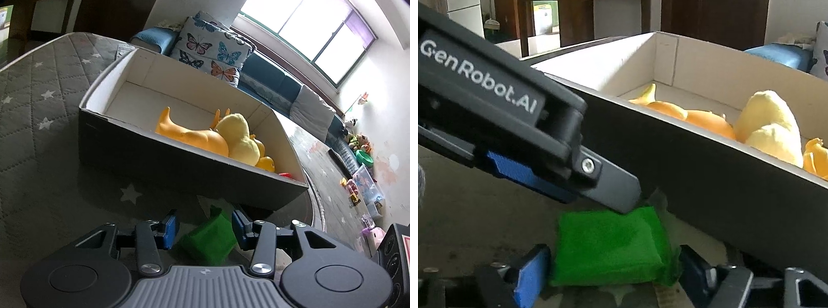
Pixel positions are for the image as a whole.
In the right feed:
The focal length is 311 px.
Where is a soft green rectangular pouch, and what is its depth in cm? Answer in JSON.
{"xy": [612, 247], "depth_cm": 13.4}
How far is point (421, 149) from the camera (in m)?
0.29
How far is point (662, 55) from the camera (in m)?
0.36
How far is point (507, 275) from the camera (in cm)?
9.2
